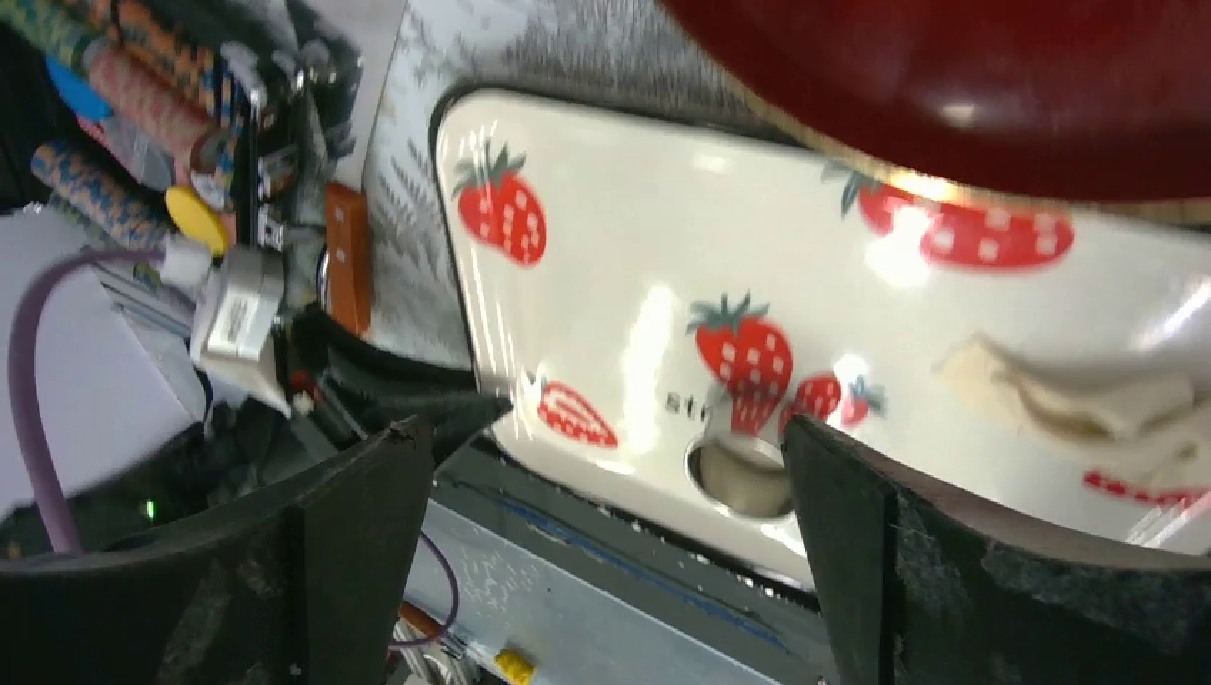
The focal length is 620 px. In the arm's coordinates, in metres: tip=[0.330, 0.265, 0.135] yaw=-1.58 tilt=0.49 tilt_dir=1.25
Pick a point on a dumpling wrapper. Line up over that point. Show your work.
Dumpling wrapper: pixel (1083, 400)
Where the gripper would land: (766, 192)
Error right in the image: about 0.126 m
Error up in the image: about -0.046 m
Image right, in the arm's axes = (cos(yaw), sin(yaw)) = (cos(-1.58), sin(-1.58)) = (-0.009, -1.000)
Image up, in the arm's axes = (-sin(yaw), cos(yaw)) = (1.000, -0.009)
Move = error right * image right + error up * image up = 0.126 * (-0.009, -1.000) + (-0.046) * (1.000, -0.009) = (-0.047, -0.126) m
Target = tip + move = (0.330, 0.265) + (-0.047, -0.126) = (0.283, 0.139) m
Length of the move = sqrt((-0.047)^2 + (-0.126)^2) = 0.134 m
Lined up already (within 0.02 m)? 0.134 >= 0.02, so no
